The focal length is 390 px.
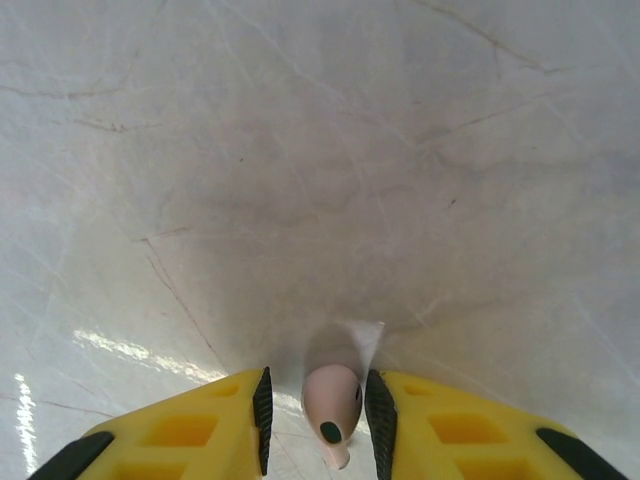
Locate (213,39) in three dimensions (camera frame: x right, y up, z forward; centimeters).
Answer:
(-1.7, 3.4, 6.6)

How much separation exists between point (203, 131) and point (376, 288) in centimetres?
4.5

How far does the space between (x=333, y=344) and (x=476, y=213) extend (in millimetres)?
41

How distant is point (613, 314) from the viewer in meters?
0.074

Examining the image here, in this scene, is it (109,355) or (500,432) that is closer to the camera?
(500,432)

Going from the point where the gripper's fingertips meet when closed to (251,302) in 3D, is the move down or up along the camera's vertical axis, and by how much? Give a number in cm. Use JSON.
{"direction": "up", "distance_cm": 2.1}

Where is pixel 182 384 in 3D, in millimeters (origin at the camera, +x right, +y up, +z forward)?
(-35, -37, 102)

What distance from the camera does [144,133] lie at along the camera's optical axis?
0.075m

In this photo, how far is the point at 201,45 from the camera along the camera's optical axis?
0.219ft

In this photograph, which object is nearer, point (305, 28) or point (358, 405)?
point (305, 28)

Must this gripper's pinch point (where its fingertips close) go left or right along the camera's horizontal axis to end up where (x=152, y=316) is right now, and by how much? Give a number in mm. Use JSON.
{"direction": "left", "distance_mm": 41}

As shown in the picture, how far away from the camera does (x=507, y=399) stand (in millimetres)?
86

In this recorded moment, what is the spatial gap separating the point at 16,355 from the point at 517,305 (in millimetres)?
129

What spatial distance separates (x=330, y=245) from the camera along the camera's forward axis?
0.078 metres

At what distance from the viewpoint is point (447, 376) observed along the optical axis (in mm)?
86

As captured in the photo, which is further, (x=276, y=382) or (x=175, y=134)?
(x=276, y=382)

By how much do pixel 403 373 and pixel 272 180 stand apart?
5.0cm

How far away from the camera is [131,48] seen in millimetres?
69

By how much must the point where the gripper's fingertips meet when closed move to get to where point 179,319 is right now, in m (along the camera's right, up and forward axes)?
(-0.034, 0.017, 0.000)

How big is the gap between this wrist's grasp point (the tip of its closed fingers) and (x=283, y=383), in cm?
1.0

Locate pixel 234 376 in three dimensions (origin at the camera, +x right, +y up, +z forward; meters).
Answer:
(-0.017, -0.029, 0.084)

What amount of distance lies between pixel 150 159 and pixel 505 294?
7.4 centimetres

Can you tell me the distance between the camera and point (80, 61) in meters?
0.072

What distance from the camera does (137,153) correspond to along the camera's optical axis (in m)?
0.077
